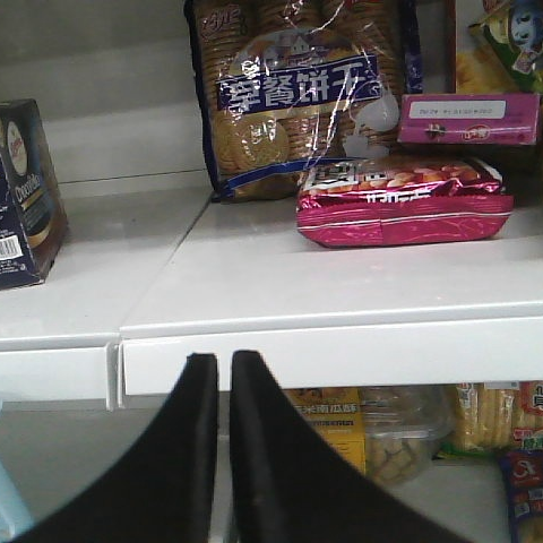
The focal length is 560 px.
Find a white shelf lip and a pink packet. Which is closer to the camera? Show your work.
White shelf lip: pixel (334, 346), depth ≈ 26.8 cm
Pink packet: pixel (403, 198), depth ≈ 33.6 cm
Comparison: 26.8 < 33.6
Answer: white shelf lip
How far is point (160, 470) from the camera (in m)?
0.073
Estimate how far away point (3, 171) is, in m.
0.370
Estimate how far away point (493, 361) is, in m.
0.253
